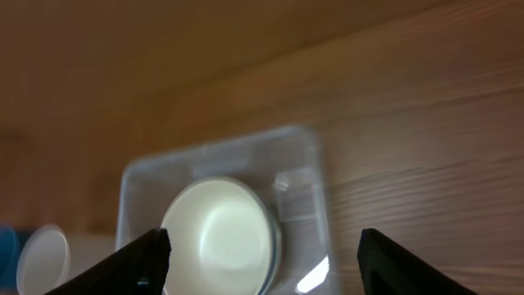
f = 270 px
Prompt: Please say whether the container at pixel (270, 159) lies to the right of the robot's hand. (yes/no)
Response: yes

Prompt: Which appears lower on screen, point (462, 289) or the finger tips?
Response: point (462, 289)

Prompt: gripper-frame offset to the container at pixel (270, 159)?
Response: right 1.6 centimeters / down 12.8 centimeters / forward 31.5 centimeters

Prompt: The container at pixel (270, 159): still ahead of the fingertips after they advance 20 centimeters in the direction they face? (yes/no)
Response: yes

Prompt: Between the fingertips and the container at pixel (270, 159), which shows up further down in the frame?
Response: the fingertips

